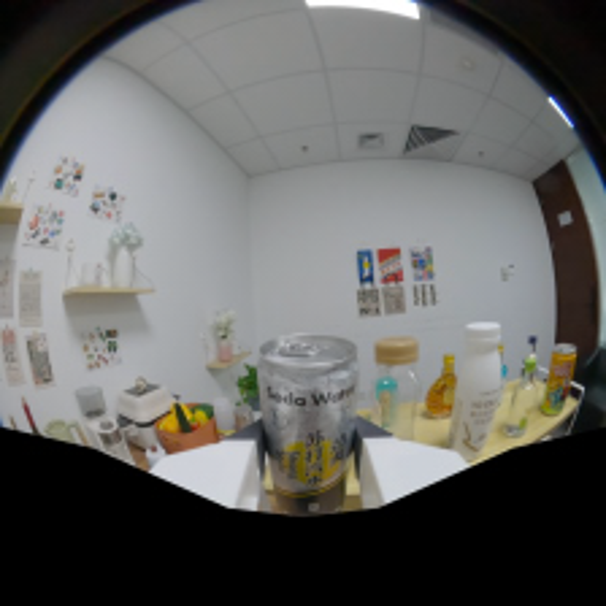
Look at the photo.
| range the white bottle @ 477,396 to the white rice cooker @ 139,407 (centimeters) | 85 |
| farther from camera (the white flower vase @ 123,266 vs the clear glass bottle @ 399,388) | white flower vase |
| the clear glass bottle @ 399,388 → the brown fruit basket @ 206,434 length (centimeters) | 69 |
